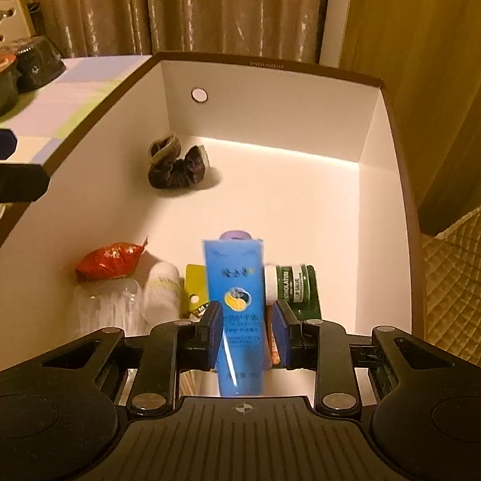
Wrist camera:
(1) Wiping the photo from its right edge toward its left edge, which gets reached sooner, the green jar or the dark scrunchie?
[1] the green jar
[2] the dark scrunchie
Solution: [1] the green jar
(2) From the camera's view, to catch the green jar before it topples sideways into the red packet at (x=110, y=262), put the support on its left or right side?
[1] right
[2] left
Solution: [2] left
